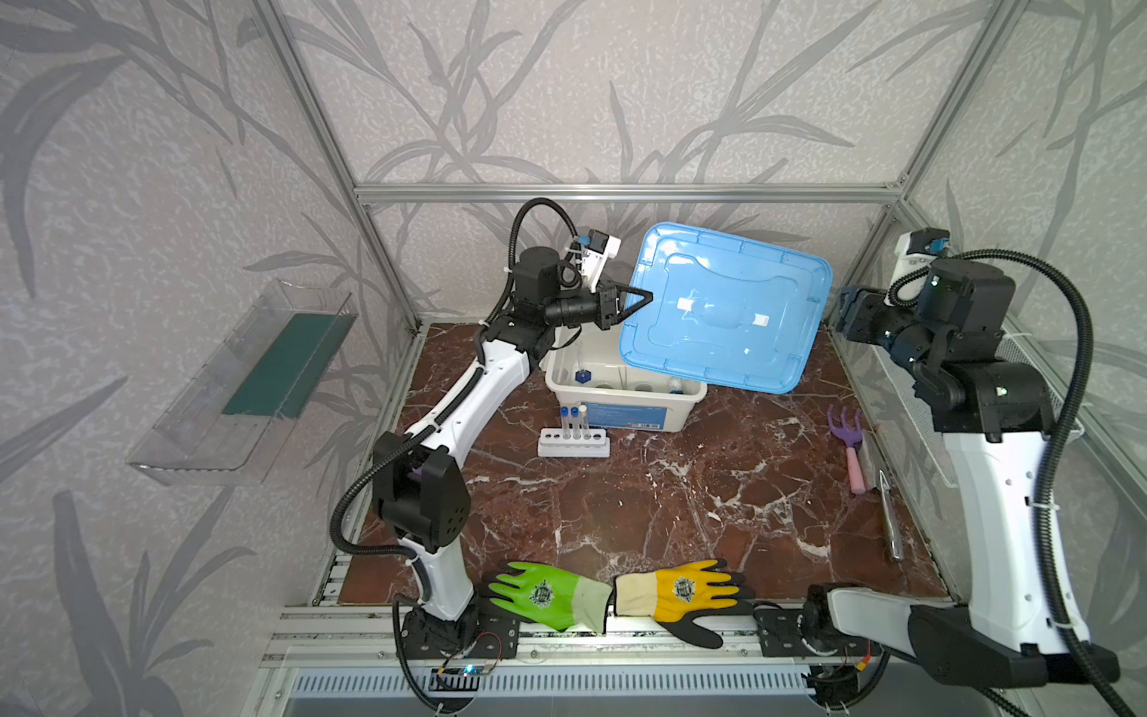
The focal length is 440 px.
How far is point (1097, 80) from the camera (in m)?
0.615
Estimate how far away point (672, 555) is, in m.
0.848
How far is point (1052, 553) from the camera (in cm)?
37.0
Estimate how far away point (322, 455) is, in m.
0.903
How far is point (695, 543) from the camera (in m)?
0.863
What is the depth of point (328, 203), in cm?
91.7
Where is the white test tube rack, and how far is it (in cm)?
(554, 443), 96.7 cm
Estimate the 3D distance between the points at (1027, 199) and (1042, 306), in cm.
18.0
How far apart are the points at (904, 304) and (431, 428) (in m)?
0.579
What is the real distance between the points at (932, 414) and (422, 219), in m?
1.044
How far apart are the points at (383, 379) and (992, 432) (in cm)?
118.9
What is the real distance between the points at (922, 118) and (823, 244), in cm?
31.4
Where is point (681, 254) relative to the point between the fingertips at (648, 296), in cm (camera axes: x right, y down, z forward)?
5.2, -6.5, -1.5
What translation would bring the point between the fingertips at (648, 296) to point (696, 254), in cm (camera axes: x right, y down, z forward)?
7.8, -6.6, -1.4
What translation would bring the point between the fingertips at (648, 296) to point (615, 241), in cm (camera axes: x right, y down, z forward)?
-5.7, -7.6, -5.9
